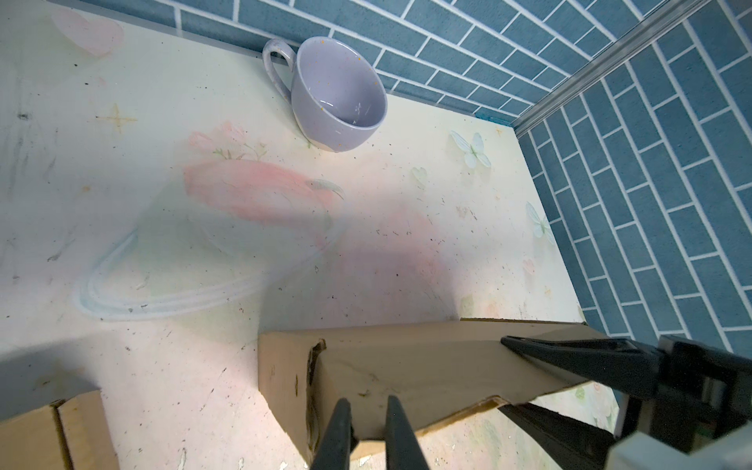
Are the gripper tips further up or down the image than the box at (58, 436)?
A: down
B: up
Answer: B
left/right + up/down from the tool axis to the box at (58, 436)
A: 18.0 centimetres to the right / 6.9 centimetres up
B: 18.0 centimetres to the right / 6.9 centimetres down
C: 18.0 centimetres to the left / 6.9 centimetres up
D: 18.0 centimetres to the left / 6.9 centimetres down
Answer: D
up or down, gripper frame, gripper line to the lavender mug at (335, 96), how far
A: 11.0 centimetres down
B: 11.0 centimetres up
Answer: B
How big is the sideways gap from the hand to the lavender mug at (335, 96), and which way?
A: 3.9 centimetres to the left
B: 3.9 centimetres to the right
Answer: A
